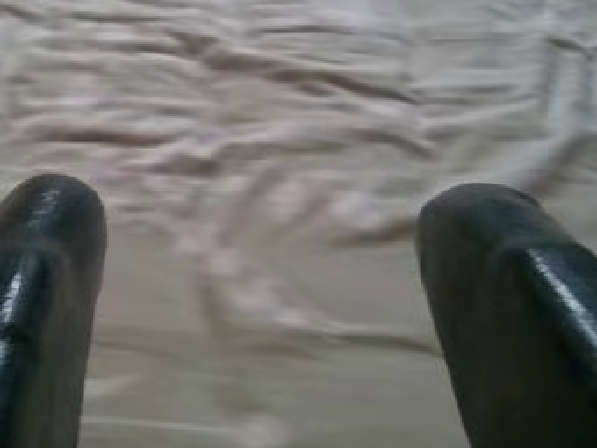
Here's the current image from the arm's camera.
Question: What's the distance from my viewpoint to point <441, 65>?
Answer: Its depth is about 551 mm.

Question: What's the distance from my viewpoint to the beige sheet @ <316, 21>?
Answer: Its depth is about 562 mm.

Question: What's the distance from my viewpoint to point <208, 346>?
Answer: Its depth is about 375 mm.

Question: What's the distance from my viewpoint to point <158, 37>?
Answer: Its depth is about 520 mm.

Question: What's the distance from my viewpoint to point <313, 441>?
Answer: Its depth is about 355 mm.

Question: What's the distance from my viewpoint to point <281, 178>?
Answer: Its depth is about 454 mm.

